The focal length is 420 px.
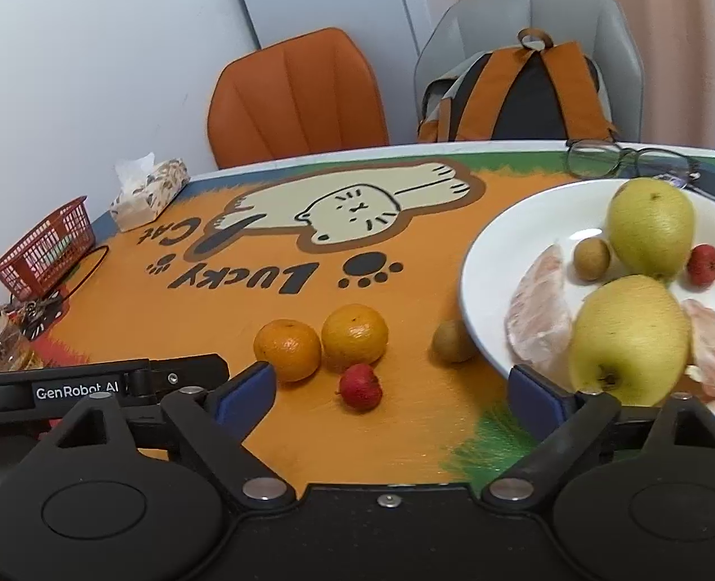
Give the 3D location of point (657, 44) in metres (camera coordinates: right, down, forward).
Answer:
(0.979, -0.805, 0.941)

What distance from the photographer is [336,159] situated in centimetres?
55.6

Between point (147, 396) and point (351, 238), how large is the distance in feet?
0.85

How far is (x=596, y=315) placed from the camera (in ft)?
0.52

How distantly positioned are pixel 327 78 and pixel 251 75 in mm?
223

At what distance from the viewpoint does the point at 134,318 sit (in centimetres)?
40.2

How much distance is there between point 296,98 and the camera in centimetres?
105.0

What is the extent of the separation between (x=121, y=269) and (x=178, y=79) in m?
0.68

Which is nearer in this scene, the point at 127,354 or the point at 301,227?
the point at 127,354

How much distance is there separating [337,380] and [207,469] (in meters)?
0.20

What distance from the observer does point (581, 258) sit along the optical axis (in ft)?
0.78

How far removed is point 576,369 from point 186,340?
304 mm

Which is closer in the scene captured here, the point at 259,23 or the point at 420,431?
the point at 420,431

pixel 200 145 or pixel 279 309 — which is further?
pixel 200 145

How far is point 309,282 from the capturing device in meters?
0.35

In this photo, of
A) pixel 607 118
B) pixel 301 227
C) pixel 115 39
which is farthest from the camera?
pixel 115 39

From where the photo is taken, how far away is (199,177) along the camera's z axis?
0.71 meters

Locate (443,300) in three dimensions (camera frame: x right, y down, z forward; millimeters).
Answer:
(60, 7, 287)

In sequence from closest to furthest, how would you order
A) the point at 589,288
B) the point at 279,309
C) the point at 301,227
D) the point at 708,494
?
the point at 708,494 < the point at 589,288 < the point at 279,309 < the point at 301,227

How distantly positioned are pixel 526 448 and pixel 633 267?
12.5cm

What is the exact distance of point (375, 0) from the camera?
89.5cm

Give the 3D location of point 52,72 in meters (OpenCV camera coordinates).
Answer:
(-0.666, -0.444, 0.628)

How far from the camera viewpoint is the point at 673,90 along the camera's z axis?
3.304 ft
